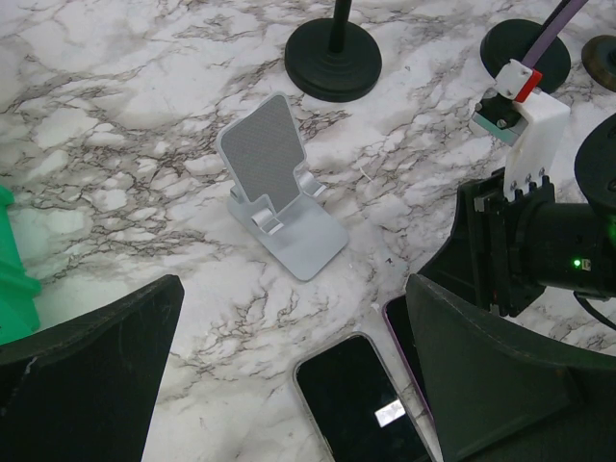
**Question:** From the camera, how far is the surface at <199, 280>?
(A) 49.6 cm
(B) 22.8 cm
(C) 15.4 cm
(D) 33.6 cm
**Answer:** D

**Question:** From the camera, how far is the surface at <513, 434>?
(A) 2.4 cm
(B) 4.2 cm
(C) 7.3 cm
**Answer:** C

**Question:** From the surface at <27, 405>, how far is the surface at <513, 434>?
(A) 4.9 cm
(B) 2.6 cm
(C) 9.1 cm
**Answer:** C

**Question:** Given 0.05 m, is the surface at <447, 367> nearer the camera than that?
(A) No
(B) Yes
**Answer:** A

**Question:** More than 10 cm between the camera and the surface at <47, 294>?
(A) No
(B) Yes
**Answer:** B

